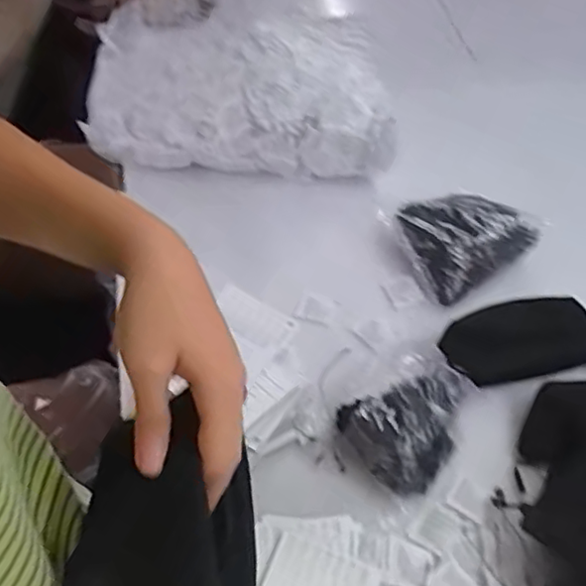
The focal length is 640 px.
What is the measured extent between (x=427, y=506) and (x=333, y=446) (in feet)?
0.341

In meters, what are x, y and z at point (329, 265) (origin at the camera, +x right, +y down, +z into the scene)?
(0.048, -0.036, 0.835)

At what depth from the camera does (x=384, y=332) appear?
0.716m

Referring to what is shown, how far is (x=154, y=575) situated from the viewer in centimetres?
30.4

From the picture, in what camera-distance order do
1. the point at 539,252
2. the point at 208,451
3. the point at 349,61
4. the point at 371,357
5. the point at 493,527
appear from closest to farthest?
the point at 208,451, the point at 493,527, the point at 371,357, the point at 349,61, the point at 539,252

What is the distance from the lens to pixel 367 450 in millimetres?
599

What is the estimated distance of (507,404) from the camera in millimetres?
675

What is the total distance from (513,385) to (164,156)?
1.718 ft

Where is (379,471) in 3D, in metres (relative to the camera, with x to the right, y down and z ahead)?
(0.080, 0.165, 0.591)

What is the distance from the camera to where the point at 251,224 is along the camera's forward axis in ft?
2.849

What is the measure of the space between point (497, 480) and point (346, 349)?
207 mm

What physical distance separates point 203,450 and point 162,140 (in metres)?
0.598

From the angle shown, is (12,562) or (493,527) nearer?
(12,562)

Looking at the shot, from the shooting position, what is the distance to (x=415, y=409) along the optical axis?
1.997 feet

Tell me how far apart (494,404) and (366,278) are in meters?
0.226

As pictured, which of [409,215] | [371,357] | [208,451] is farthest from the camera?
[409,215]

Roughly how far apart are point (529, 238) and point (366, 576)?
0.463 metres

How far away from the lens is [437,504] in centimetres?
60.4

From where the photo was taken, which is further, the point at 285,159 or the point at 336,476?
the point at 285,159

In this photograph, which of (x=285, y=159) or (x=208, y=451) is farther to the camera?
(x=285, y=159)

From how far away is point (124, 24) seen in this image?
1.022 metres

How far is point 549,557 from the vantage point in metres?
0.559

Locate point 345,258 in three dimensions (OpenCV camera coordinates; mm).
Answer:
(69, -45, 835)
